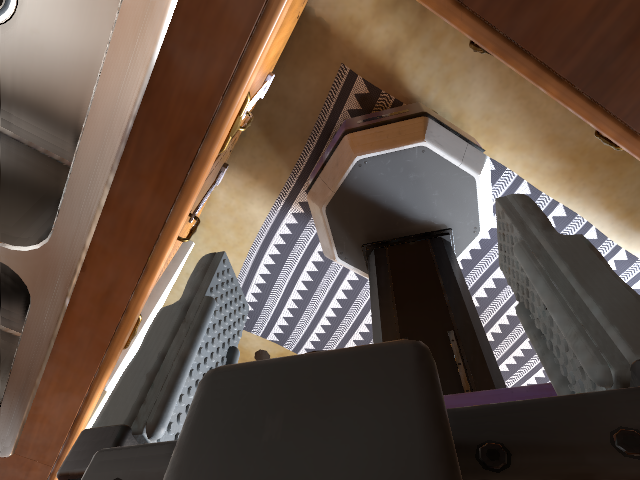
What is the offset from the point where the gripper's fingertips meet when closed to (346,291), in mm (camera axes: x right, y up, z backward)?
(84, -185, -1452)

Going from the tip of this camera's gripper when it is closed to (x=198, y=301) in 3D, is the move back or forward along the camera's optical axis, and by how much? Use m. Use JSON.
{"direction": "back", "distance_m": 0.024}

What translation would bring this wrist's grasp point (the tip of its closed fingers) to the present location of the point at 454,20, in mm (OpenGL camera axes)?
(89, 176, -177)

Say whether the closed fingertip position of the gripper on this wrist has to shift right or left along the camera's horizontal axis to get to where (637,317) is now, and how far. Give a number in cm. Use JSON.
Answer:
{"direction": "right", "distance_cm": 4.9}

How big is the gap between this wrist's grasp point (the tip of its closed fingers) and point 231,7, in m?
0.27

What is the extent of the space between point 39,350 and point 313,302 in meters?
1.15

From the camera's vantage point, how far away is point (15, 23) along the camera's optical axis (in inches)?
20.13

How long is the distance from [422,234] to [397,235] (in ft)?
0.22

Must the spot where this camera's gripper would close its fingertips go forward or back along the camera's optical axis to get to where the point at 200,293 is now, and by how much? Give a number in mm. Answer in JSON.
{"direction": "back", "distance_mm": 20}

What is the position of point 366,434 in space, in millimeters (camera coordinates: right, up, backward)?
(5, -20, -44)

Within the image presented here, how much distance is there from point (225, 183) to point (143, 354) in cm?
134.5

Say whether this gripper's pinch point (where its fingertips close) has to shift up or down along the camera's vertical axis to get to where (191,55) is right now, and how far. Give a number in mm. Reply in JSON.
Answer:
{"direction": "up", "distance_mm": 159}

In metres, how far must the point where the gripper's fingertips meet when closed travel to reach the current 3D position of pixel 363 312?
1.53

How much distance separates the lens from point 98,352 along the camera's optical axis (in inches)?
21.43

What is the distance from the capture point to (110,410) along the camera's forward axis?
4.00 inches

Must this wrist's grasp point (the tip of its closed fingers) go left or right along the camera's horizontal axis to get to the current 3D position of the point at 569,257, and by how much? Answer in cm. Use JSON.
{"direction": "right", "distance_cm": 4.7}

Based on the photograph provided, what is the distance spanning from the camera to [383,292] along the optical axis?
3.357ft

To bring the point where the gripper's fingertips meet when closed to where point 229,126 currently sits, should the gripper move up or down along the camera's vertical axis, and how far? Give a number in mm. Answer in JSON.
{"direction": "up", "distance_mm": 111}

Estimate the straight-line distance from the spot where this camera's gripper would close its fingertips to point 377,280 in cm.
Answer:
92.5

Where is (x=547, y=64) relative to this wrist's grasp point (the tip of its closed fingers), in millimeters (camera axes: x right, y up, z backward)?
(167, 147, -188)
